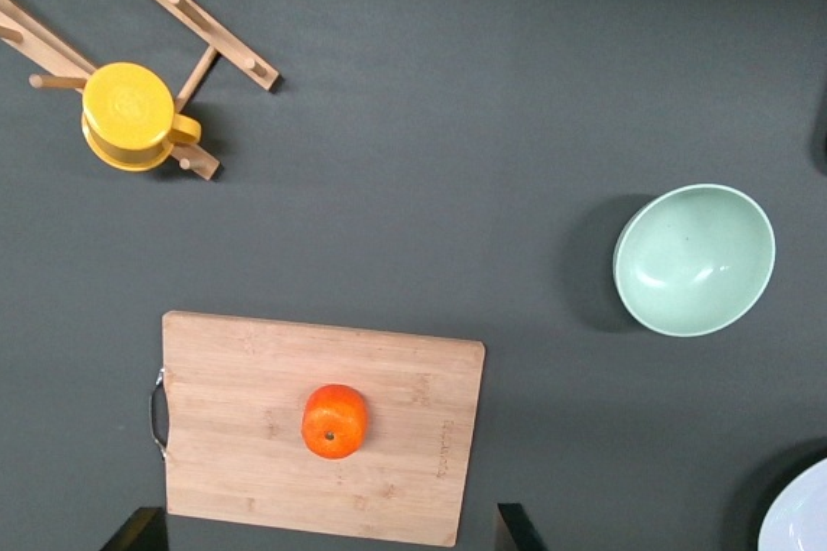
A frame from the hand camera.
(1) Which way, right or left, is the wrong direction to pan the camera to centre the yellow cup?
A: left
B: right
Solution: B: right
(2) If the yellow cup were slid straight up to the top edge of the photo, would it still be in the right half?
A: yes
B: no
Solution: B: no
